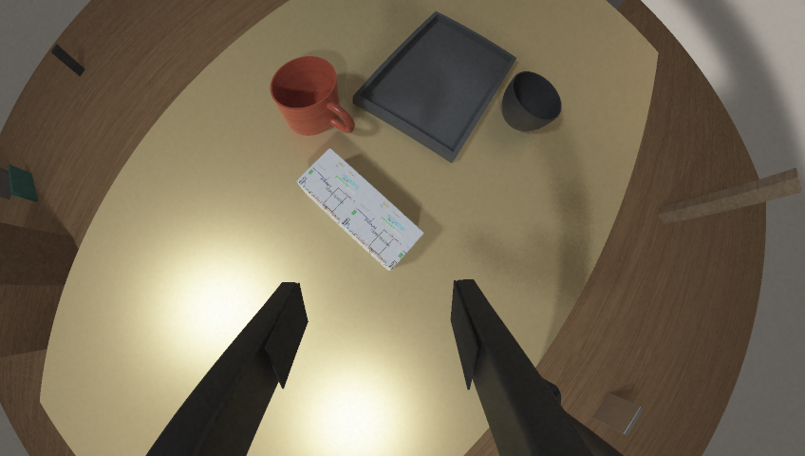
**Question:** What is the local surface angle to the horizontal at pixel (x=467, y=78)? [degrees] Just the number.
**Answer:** 0

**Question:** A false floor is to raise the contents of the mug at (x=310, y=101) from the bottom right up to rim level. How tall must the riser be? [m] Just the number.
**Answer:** 0.070

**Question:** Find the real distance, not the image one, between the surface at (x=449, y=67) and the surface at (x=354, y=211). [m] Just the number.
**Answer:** 0.280

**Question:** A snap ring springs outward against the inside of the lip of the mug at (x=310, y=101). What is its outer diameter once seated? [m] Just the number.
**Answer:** 0.076

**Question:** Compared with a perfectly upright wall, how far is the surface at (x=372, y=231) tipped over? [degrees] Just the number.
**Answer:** 90

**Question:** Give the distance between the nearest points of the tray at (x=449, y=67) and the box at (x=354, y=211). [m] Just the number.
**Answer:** 0.088

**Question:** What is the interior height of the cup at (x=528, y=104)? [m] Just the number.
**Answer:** 0.061

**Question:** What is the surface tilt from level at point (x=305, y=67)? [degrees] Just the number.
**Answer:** 89

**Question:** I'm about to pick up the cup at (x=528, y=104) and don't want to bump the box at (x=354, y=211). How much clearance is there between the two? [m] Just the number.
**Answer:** 0.212

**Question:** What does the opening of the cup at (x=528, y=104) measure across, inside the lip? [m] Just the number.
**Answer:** 0.079

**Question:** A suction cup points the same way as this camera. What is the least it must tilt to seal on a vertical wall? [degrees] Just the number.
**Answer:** 79

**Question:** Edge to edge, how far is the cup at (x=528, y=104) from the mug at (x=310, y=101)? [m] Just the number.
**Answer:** 0.211

